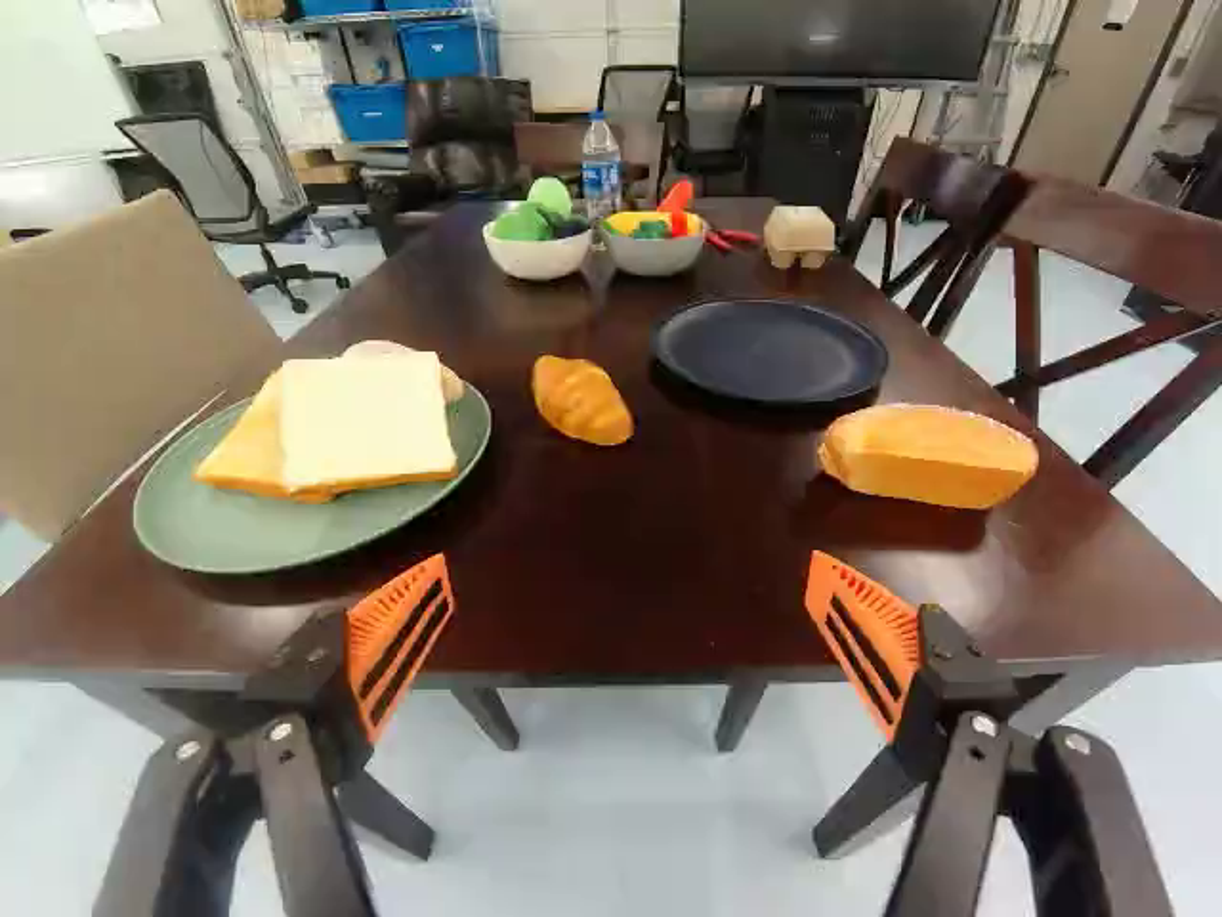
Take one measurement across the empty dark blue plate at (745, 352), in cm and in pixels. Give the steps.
Physical size ≈ 24.9 cm
Endpoints: (651, 342), (887, 367)
Size in the image = √((887 − 651)² + (367 − 342)²) = 237 px
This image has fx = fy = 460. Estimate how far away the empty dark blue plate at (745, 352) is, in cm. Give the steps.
Depth = focal length × physical size / size in the image = 460 × 24.9 / 237 = 48.3 cm
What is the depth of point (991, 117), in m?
3.473
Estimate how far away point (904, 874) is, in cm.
7.9
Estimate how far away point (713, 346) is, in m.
0.527
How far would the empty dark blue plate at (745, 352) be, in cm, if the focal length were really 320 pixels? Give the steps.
Depth = focal length × physical size / size in the image = 320 × 24.9 / 237 = 33.6 cm
